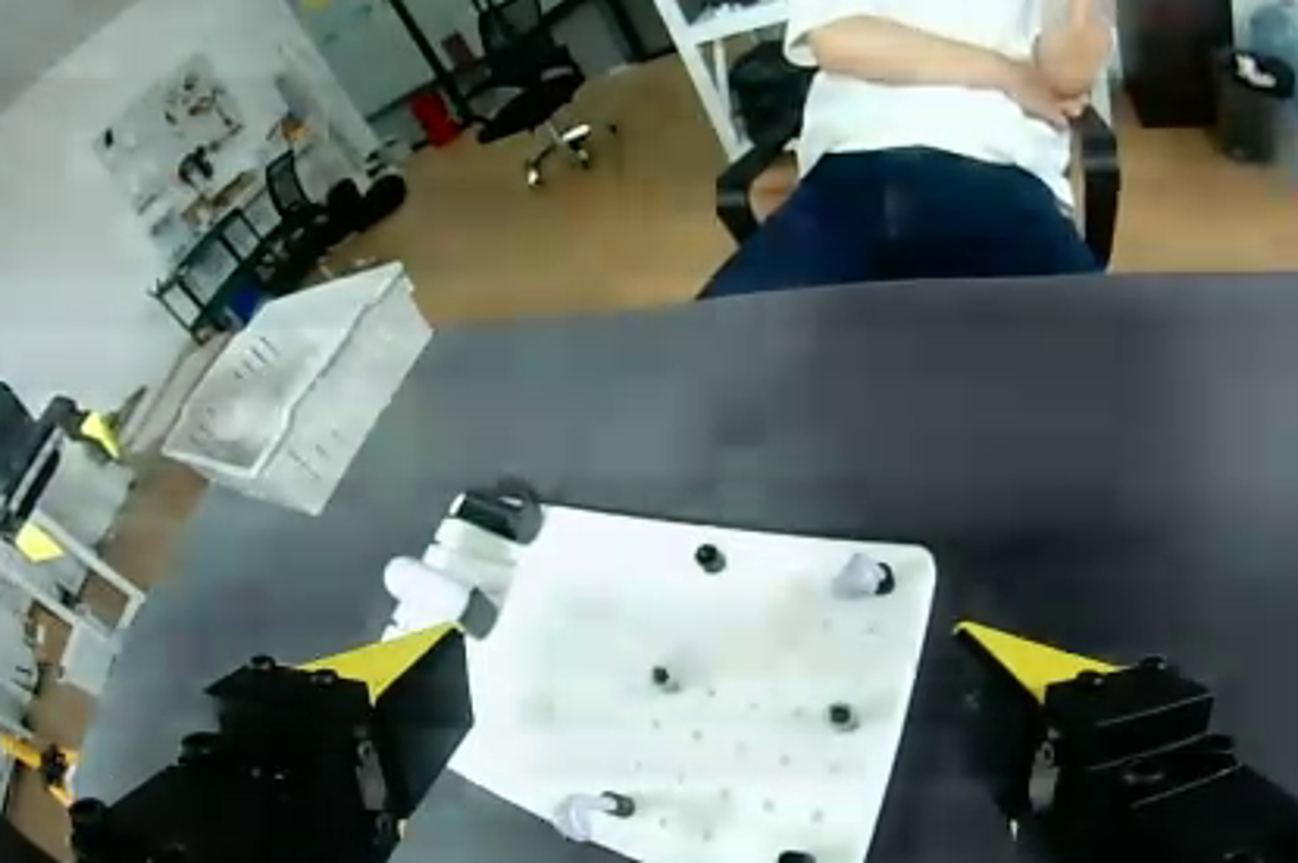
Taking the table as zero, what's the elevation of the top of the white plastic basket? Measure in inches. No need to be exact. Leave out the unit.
3

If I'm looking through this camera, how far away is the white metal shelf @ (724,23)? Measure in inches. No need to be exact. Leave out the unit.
65

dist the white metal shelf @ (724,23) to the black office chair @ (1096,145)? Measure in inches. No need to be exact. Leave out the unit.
51

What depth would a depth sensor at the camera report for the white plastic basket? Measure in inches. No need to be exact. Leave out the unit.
18

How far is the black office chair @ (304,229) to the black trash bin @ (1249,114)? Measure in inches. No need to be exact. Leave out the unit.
159

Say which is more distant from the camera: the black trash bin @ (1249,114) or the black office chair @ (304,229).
black office chair

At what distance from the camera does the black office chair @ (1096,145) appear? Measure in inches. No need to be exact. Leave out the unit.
29

